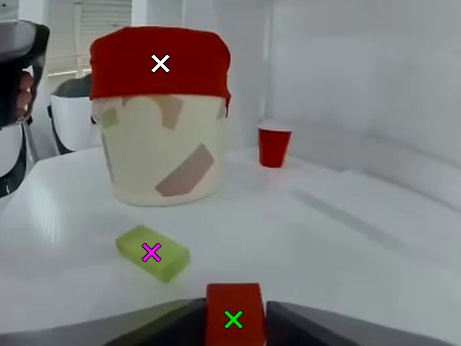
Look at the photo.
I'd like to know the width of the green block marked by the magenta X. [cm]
3.3 cm.
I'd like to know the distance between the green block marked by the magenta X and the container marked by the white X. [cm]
17.8 cm.
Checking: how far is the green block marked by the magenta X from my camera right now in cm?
14.6 cm.
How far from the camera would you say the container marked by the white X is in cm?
16.6 cm.
